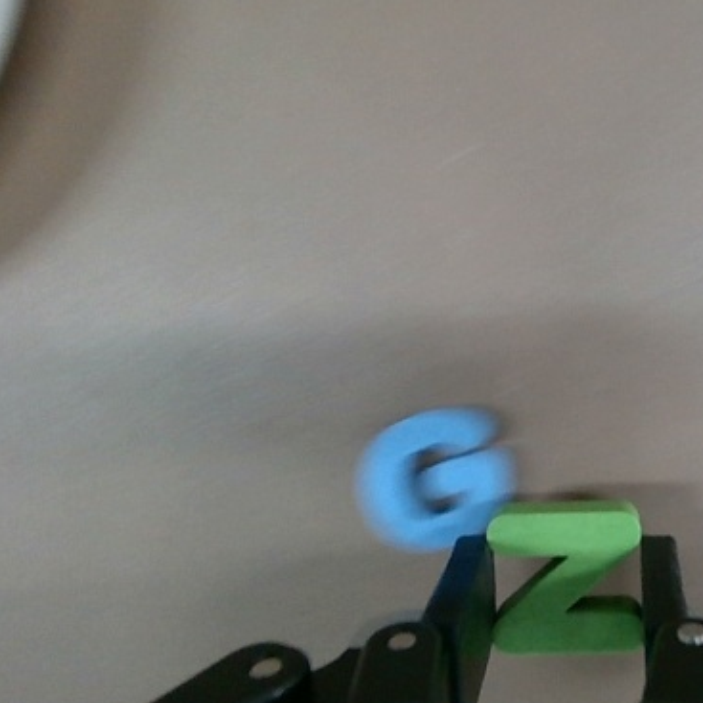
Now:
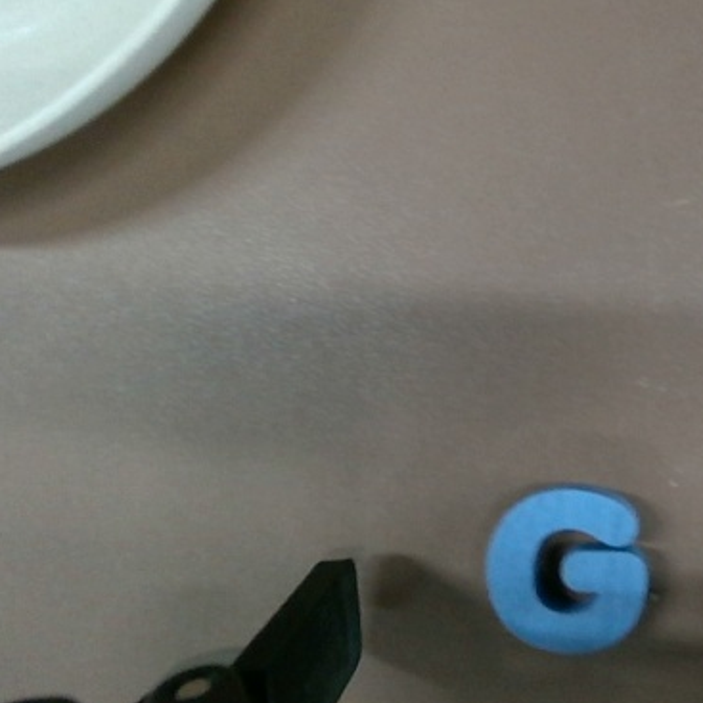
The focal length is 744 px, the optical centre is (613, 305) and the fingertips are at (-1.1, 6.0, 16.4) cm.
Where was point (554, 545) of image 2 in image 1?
[422, 461]
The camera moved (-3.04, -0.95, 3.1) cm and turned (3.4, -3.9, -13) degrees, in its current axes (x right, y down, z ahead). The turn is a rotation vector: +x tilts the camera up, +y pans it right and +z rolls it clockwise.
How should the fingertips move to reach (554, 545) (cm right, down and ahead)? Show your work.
Same point in image 1: (422, 461)
Lens distortion: small
With the camera's turn undone = (422, 461) rotated by (-3.4, 3.9, 13) degrees = (438, 463)
Disparity in x = 438 - 554 = -116 px
Pixels from centre = 438 - 613 = -175 px
Depth = (focal length × move right - pixels from centre × move ahead) / disparity = (744 × (-3.04) - (-175) × 3.1) / (-116) = (-2261.76 - (-542.5)) / (-116) = -1719.26 / (-116) = 14.8 cm
Right of the camera = (x - centre x) × depth / focal length = (554 - 613) × 14.8 / 744 = -1.2 cm
Down from the camera = (y - centre y) × depth / focal length = (545 - 305) × 14.8 / 744 = 4.8 cm
Offset = (right, down, depth) - fingertips = (-1.2, 4.8, 14.8) - (-1.1, 6.0, 16.4) = (-0.1, -1.2, -1.6) cm
Is that point where the fingertips would close? maybe
